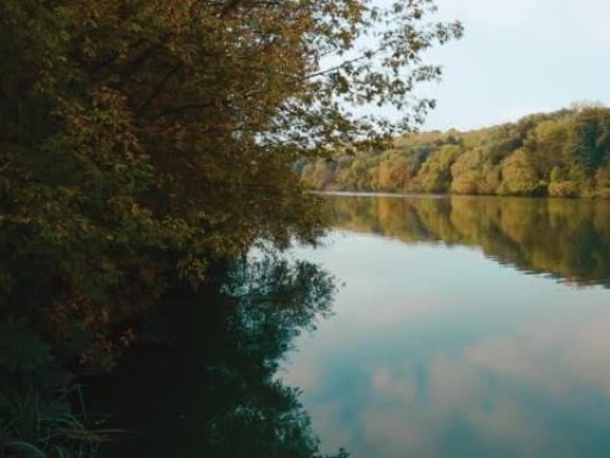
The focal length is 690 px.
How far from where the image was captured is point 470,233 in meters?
45.6

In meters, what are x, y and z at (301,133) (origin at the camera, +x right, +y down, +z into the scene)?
(-0.06, -1.79, 12.93)

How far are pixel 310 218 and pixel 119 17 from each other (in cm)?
544

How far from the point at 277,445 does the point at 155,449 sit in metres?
1.79

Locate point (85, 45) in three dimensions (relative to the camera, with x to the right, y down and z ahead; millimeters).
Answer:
(-2822, -2353, 8975)

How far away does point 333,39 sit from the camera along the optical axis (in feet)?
41.3

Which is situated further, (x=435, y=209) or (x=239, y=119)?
(x=435, y=209)

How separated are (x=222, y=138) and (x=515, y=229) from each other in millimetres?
38813

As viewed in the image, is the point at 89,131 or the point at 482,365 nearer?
the point at 89,131

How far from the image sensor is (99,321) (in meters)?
11.6

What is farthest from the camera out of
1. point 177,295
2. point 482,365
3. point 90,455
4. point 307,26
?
point 177,295

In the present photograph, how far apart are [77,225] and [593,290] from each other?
19170mm

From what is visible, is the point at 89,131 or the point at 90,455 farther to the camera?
the point at 90,455

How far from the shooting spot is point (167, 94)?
1176 cm

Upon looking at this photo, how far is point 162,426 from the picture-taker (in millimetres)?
11045

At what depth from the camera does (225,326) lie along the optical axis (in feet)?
59.5

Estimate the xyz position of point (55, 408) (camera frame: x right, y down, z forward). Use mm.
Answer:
(-3401, 2449, 9549)

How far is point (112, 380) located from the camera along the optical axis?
42.8ft

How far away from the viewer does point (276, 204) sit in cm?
1287

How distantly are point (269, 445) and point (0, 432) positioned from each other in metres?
3.80

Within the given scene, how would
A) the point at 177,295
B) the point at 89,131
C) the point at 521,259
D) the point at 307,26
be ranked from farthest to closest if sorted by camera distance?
the point at 521,259
the point at 177,295
the point at 307,26
the point at 89,131

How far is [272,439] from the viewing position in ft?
35.0

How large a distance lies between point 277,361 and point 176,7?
331 inches
